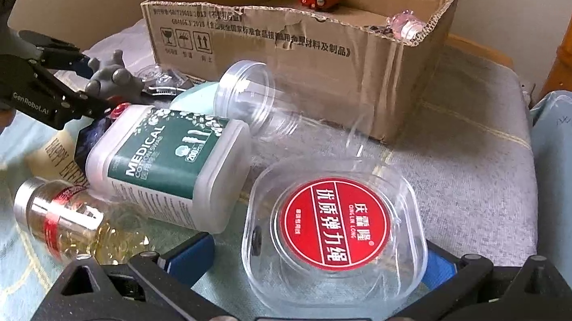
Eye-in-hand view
Operator: Can I get the width of the round red label located at (335, 222) in m?
Robot: 0.044 m
Operator: Which is nearer to the camera, would you say: the cardboard box located at (205, 26) or the round red label located at (335, 222)?
Robot: The round red label
